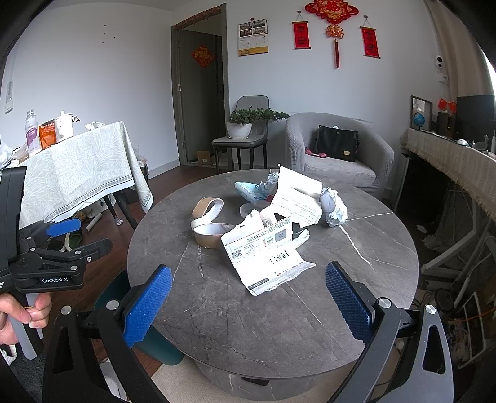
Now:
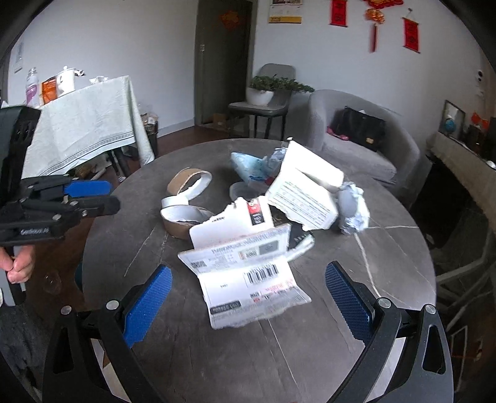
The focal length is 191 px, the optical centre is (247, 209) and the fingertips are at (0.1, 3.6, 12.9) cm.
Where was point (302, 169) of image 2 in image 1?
[292, 185]
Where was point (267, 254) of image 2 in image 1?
[280, 241]
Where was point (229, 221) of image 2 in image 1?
[248, 226]
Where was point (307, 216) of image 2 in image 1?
[301, 217]
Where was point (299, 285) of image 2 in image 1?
[306, 260]
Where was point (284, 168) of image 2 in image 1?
[280, 186]
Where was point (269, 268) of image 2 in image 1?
[282, 253]
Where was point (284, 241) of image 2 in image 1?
[290, 230]
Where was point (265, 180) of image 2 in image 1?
[265, 199]
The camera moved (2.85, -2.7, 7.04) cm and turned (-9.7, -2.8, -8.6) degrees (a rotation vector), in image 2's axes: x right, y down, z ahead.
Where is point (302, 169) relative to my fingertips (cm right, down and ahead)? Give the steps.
Match in image 1: (292, 185)
Lens distortion: too large to triangulate
Depth by eye ≈ 18.5 cm
Right of the camera ≈ 5.5 cm
Down from the camera ≈ -4.1 cm
From the fingertips = (right, down, depth) - fingertips = (5.5, -4.1, 18.5) - (0.1, 3.6, 12.9) = (5.4, -7.7, 5.6) cm
Between the fingers? no
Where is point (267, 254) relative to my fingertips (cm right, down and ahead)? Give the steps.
Match in image 1: (280, 241)
Lens distortion: small
Corrected for the turn = (280, 241) rotated by (9.7, 2.8, 8.6) degrees = (286, 214)
Shift in y = 214 - 254 = -40 px
Pixels from centre = 214 - 209 = 5 px
Depth = (focal length · move down - pixels from centre · move ahead) / shift = (191 · (-2.7) - 5 · 7.04) / (-40) = (-515.7 - 35.2) / (-40) = -550.9 / (-40) = 13.8 cm
Right of the camera = (x - centre x) · depth / focal length = (267 - 247) · 13.8 / 191 = 1.4 cm
Down from the camera = (y - centre y) · depth / focal length = (254 - 209) · 13.8 / 191 = 3.3 cm
From the fingertips = (right, down, depth) - fingertips = (1.4, 3.3, 13.8) - (0.1, 3.6, 12.9) = (1.3, -0.3, 0.9) cm
Between the fingers? maybe
